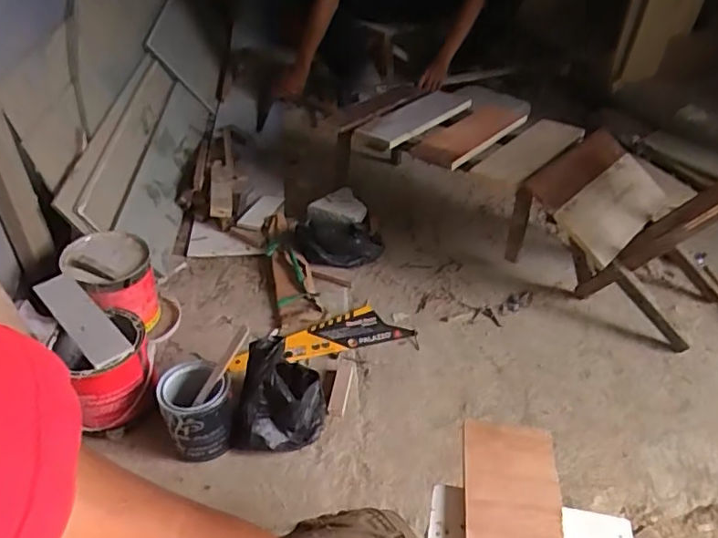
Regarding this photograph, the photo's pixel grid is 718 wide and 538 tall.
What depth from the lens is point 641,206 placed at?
1249 millimetres

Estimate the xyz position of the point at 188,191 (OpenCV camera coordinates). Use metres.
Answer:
(-0.423, -0.192, 1.456)

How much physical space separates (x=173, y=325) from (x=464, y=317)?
58.4cm

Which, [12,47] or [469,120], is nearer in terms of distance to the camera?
[12,47]

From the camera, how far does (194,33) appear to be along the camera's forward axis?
224.4cm

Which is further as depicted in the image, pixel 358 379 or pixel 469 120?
pixel 469 120

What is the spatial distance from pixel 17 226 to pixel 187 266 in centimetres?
34.0

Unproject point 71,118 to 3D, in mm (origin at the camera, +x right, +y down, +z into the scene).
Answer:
(-653, -343, 1344)

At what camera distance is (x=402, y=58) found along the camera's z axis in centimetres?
241.3

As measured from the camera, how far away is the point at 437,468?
0.902 meters

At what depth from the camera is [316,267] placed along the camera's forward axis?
1.290 meters

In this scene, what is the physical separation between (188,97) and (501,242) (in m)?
1.147

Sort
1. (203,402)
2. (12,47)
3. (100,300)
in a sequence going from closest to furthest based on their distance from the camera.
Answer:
(203,402) → (100,300) → (12,47)

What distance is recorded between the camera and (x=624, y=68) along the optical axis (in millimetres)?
2221

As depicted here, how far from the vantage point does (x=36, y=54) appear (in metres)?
1.253

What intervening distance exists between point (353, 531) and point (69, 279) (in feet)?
2.582

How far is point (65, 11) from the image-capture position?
4.444 feet

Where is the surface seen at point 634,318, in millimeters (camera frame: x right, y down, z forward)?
(573, 103, 1176)

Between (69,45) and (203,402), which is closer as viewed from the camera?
(203,402)

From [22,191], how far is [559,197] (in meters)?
1.053

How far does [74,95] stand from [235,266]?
548mm

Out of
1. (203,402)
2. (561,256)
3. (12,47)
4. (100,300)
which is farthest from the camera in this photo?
(561,256)

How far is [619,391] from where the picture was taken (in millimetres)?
1067
